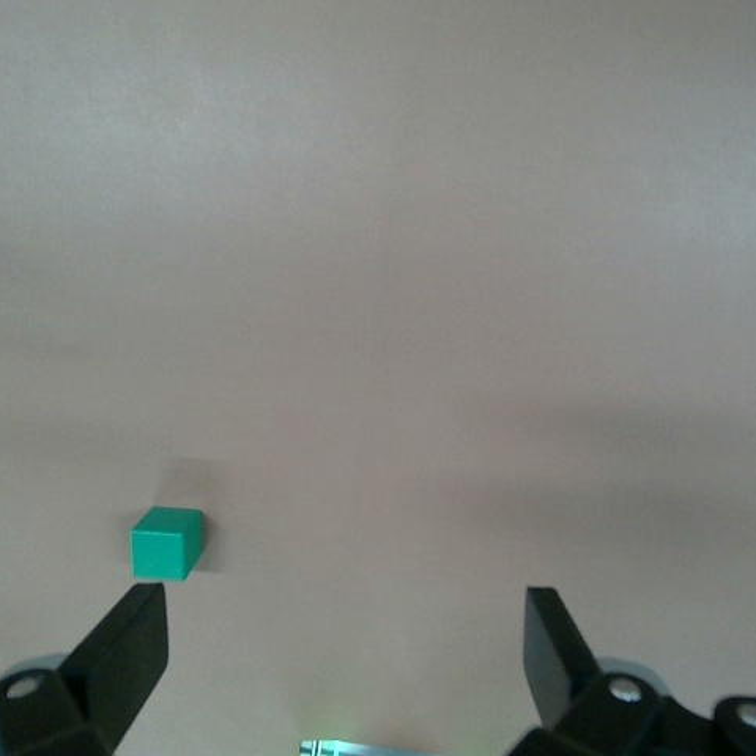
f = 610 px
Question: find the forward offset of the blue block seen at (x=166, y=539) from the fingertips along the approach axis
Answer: 0.370m

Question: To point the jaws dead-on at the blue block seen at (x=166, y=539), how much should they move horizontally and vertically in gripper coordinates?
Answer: left by 0.189m, down by 0.126m

